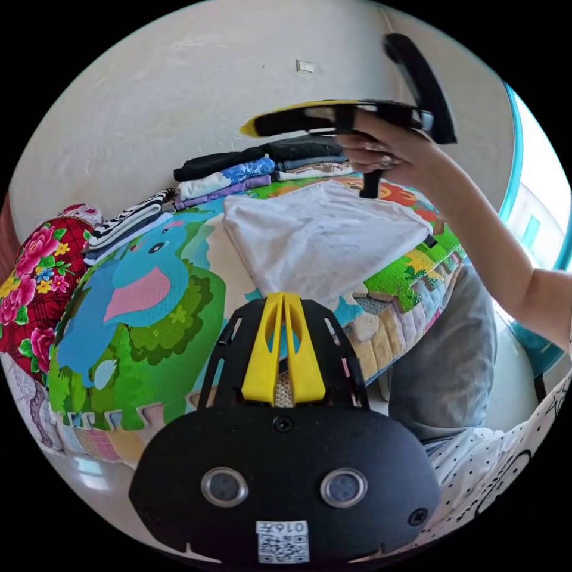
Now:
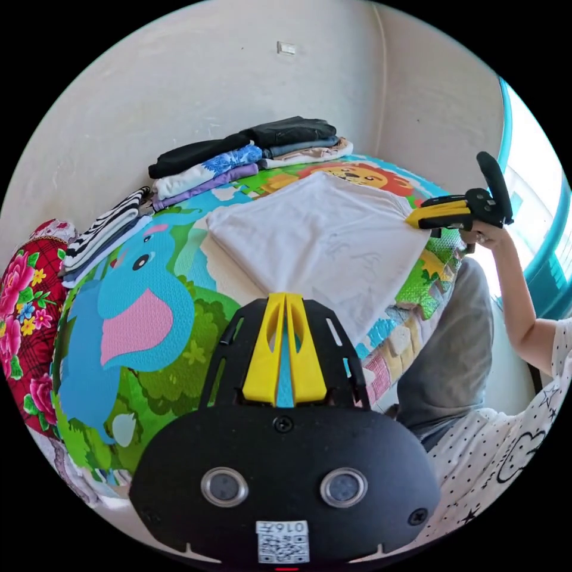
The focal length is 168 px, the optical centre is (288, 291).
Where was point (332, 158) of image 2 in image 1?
[342, 174]
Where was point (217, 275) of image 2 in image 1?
[213, 259]
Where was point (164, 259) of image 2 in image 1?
[175, 246]
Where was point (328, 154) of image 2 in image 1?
[338, 169]
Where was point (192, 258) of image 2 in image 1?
[197, 246]
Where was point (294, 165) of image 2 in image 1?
[305, 178]
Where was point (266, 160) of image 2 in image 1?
[279, 172]
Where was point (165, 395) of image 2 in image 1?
[145, 346]
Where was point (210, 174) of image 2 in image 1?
[227, 181]
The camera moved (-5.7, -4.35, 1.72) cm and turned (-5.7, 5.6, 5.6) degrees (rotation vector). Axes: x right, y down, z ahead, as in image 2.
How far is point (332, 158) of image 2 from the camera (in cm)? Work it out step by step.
In image 1: (342, 174)
Lens distortion: too large to triangulate
Estimated depth ≈ 57.7 cm
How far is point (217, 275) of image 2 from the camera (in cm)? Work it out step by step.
In image 1: (213, 259)
Lens distortion: too large to triangulate
Estimated depth ≈ 23.1 cm
